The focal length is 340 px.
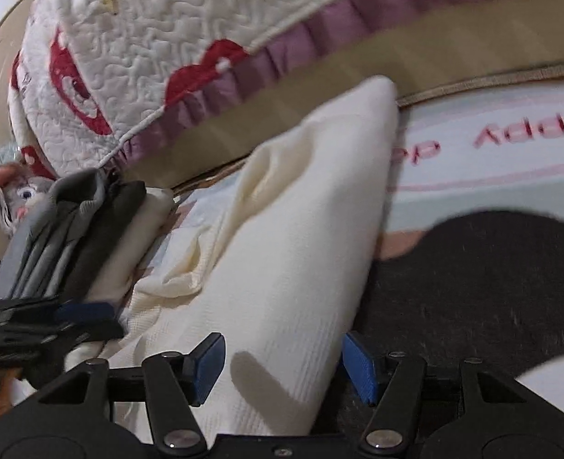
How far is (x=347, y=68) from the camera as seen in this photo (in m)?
0.348

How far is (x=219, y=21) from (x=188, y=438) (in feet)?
1.400

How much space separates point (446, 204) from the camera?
223 mm

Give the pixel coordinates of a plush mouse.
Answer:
(11, 191)

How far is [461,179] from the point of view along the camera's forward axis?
0.750 feet

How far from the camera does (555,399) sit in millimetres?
98

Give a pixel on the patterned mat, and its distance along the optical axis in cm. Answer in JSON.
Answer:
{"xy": [516, 140], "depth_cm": 21.2}

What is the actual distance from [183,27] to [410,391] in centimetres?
46.5

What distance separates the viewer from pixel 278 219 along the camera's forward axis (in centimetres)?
20.6

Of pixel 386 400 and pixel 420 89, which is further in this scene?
pixel 420 89

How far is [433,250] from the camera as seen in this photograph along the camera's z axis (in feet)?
0.670

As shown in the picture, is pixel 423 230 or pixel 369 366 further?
pixel 423 230

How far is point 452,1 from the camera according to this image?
234 millimetres

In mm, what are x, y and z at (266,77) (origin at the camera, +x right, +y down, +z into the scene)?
(-19, -190, 400)

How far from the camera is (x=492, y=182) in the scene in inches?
8.09

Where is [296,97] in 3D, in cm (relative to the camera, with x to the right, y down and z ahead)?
(1.8, -16.5, 40.8)

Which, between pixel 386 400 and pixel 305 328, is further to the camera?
pixel 305 328

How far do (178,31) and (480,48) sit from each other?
1.189 feet

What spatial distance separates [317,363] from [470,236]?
0.124m
